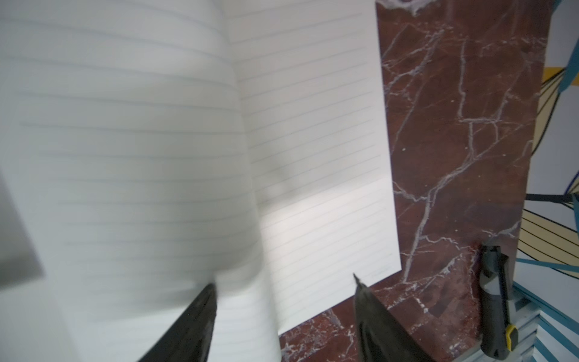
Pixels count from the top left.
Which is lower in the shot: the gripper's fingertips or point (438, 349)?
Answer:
Point (438, 349).
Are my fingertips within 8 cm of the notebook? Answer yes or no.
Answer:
Yes.
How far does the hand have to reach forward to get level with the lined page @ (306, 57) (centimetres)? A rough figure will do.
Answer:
7 cm.
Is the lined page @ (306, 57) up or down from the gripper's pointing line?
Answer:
Up.
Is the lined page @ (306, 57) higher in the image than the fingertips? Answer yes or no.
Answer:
Yes.
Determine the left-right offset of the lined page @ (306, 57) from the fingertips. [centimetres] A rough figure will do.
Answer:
Right by 1 cm.
